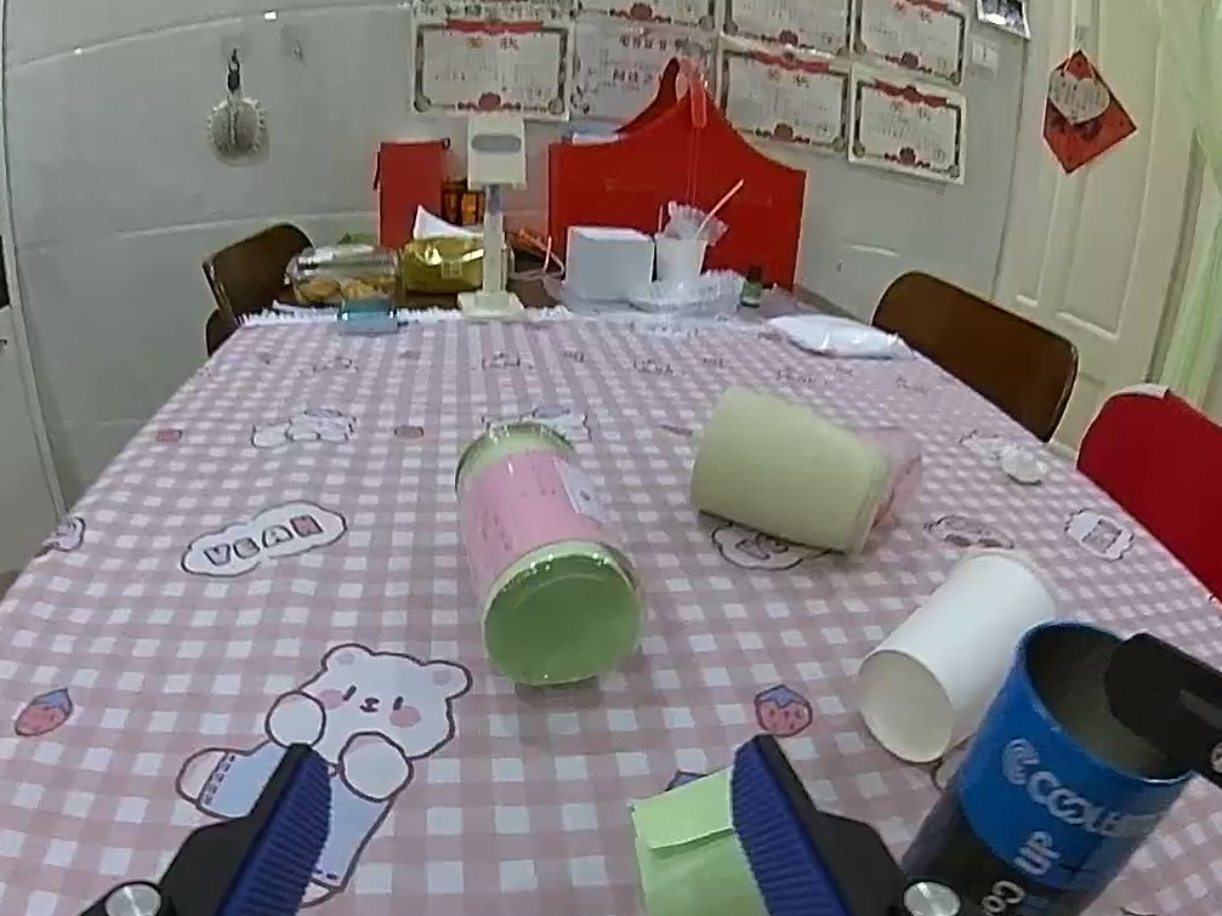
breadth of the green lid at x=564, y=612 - 2.5 in
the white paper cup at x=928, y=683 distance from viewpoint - 10.2 in
